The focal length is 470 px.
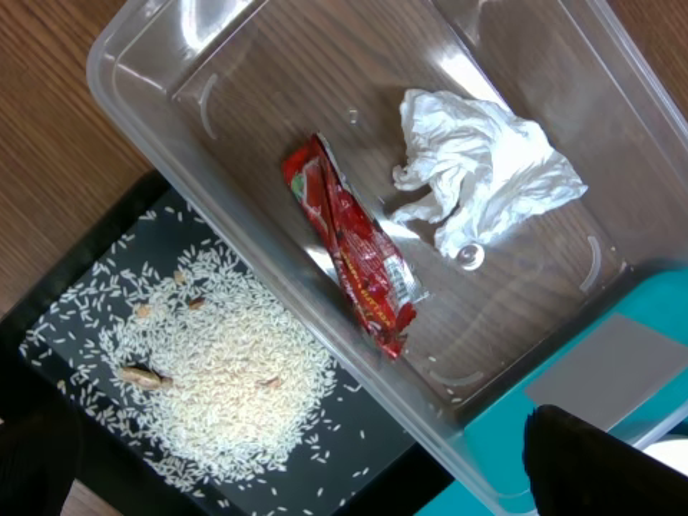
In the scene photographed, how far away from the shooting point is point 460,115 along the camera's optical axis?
0.824 feet

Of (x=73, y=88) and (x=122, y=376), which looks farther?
(x=122, y=376)

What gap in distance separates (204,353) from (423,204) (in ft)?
0.57

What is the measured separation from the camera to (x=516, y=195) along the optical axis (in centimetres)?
28.5

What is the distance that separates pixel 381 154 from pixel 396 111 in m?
0.03

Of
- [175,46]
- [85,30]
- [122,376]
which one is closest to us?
[175,46]

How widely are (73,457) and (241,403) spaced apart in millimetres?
240

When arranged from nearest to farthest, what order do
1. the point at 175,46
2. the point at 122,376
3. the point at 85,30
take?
1. the point at 175,46
2. the point at 85,30
3. the point at 122,376

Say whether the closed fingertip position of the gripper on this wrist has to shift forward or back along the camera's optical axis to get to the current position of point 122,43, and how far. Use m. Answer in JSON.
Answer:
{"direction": "forward", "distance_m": 0.088}

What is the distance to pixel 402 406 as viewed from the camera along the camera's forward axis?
0.777ft

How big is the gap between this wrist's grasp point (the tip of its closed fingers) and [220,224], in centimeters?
12.8

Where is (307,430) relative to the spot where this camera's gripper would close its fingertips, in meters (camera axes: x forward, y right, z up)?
(0.237, -0.018, -0.090)

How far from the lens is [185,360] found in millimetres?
308

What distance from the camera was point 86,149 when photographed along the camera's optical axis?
27.7 cm

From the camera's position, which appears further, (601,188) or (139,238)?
(601,188)

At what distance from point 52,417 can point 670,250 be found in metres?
0.37

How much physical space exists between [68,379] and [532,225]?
1.090ft

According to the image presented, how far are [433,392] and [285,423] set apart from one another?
0.356 feet

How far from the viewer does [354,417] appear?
335 mm

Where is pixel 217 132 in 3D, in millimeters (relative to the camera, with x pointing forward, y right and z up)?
(287, -80, 79)

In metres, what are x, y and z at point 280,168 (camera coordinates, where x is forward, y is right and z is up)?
(0.297, -0.041, 0.057)

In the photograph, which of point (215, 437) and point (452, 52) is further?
point (215, 437)

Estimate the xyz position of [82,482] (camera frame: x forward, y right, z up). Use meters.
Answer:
(0.290, -0.172, -0.147)

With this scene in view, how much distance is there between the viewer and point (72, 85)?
0.884 ft

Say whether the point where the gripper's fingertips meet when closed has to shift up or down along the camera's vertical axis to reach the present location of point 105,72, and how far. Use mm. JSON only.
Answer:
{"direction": "up", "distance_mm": 110}

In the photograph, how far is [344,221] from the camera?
0.28 meters

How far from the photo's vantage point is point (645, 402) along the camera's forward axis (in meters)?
0.26
